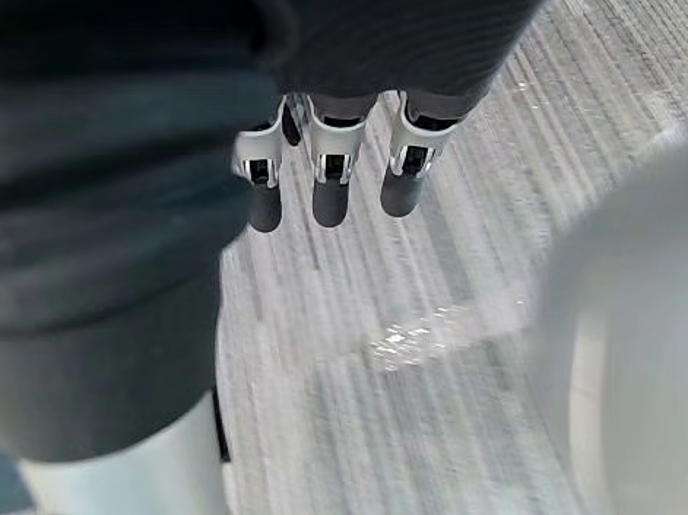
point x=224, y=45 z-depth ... 5 centimeters
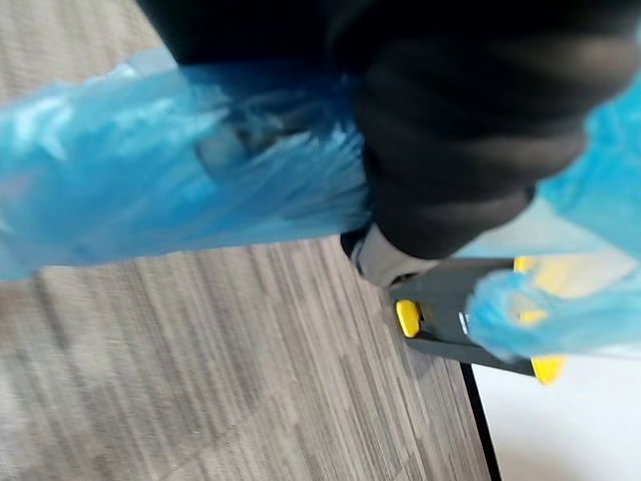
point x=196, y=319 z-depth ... 58 centimeters
